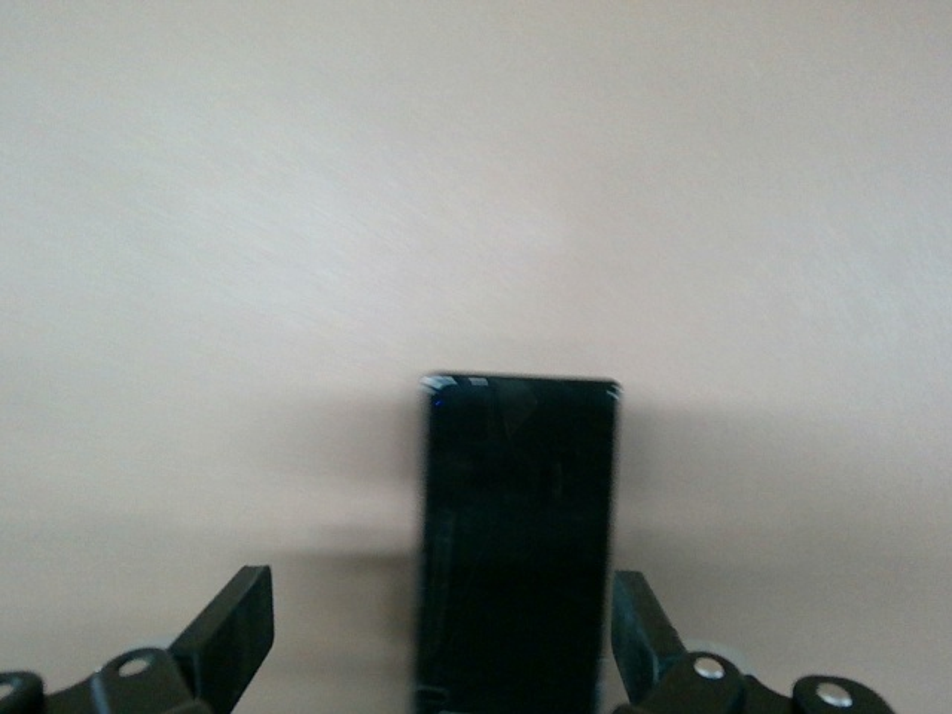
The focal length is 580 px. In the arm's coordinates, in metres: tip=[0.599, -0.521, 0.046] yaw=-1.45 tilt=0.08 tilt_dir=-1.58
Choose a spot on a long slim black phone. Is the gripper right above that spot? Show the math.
Long slim black phone: pixel (516, 545)
Where the gripper would land: (444, 572)
Offset right in the picture ≈ 0.022 m
Offset up in the picture ≈ 0.007 m
Picture right, in the arm's axes = (cos(yaw), sin(yaw)) = (cos(-1.45), sin(-1.45)) = (0.121, -0.993)
Picture up, in the arm's axes = (-sin(yaw), cos(yaw)) = (0.993, 0.121)
Move = offset right × picture right + offset up × picture up = 0.022 × (0.121, -0.993) + 0.007 × (0.993, 0.121) = (0.010, -0.021) m
Goal = tip + move = (0.599, -0.521) + (0.010, -0.021) = (0.609, -0.542) m
Length of the move = √(0.010² + (-0.021)²) = 0.023 m
Lined up (within 0.02 m)? 0.023 ≥ 0.02, so no
